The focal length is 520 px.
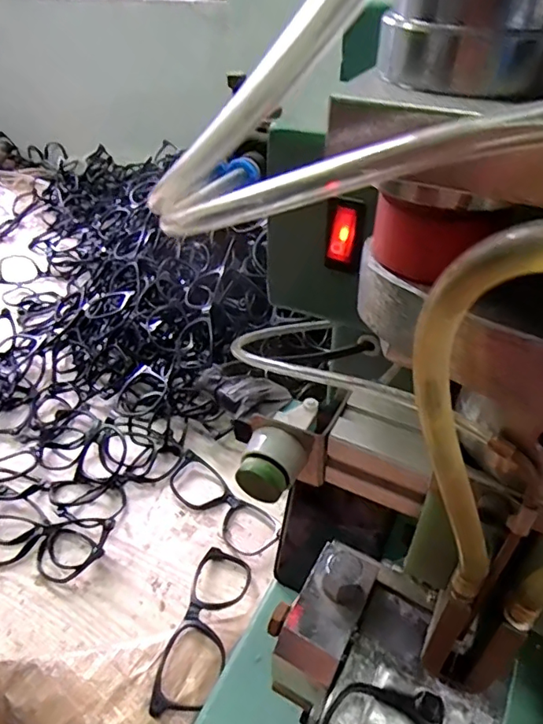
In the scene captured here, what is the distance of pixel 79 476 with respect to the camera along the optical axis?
0.566 metres

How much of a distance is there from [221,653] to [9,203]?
96.4 centimetres

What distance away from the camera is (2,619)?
460mm

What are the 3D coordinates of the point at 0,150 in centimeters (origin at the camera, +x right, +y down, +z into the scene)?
(-57.3, -44.7, 110.5)

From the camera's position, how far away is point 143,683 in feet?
1.314

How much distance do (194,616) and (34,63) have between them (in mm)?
1132

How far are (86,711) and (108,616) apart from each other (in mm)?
85

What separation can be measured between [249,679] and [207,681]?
5.2cm

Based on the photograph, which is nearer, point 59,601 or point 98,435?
point 59,601

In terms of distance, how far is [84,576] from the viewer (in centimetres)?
49.1

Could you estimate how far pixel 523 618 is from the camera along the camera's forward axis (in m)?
0.166

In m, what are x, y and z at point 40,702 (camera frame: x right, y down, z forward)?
(-0.176, 0.259, 0.399)

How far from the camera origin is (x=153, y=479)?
1.893ft

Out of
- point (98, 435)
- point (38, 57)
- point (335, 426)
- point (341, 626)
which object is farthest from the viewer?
point (38, 57)

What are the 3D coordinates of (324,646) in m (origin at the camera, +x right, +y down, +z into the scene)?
(0.026, 0.138, 0.253)

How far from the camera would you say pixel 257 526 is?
21.15 inches

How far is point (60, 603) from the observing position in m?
0.474

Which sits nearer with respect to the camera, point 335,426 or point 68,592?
point 335,426

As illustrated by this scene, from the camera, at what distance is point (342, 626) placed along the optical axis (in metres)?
0.263

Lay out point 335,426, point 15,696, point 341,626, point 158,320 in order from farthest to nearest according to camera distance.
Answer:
point 158,320
point 15,696
point 341,626
point 335,426

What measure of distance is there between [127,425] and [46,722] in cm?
28.6

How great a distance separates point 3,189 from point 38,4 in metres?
0.343

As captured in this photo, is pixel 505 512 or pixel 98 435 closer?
pixel 505 512
